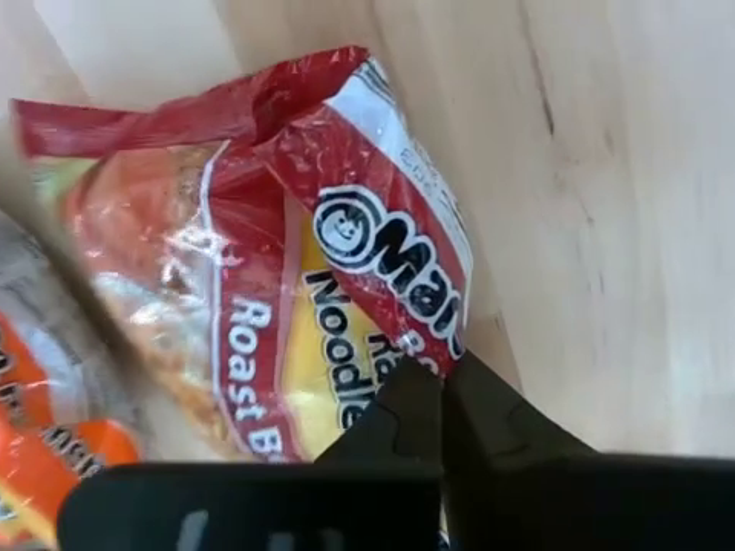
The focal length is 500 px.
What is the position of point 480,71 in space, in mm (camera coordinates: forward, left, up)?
(114, -26, 48)

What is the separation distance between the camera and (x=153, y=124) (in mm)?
109

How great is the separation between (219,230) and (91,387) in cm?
7.8

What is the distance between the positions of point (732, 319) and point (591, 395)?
0.049 m

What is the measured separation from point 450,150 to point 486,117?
12mm

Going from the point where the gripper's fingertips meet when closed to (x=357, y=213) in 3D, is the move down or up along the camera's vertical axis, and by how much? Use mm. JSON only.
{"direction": "up", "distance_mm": 31}

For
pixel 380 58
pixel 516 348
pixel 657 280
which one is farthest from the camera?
pixel 516 348

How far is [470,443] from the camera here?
68 millimetres

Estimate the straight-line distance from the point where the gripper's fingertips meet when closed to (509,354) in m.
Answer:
0.061

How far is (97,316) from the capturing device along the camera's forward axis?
0.533 ft

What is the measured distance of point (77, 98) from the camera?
0.132 meters

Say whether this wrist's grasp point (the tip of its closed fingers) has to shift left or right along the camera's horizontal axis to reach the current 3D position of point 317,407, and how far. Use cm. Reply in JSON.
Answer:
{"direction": "left", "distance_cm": 2.5}

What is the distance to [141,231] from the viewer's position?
0.109 m

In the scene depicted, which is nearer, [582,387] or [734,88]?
[734,88]

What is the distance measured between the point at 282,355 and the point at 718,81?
116mm

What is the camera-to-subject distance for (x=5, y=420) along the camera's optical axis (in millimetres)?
125

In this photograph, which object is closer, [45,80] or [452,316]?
[452,316]

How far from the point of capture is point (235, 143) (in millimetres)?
101

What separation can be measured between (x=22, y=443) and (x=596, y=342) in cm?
16.4

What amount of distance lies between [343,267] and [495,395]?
0.118ft

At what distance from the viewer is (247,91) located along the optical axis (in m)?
0.102

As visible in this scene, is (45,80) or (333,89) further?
(45,80)

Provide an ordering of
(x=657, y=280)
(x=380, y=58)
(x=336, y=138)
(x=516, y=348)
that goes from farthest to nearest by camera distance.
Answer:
(x=516, y=348) > (x=657, y=280) > (x=380, y=58) > (x=336, y=138)

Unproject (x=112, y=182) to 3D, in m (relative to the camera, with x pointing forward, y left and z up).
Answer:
(0.109, 0.056, 0.020)

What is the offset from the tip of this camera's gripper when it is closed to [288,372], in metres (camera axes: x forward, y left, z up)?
(0.002, 0.031, -0.003)

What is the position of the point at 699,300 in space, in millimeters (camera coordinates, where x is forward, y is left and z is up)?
(139, -97, -7)

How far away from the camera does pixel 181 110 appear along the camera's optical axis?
107 millimetres
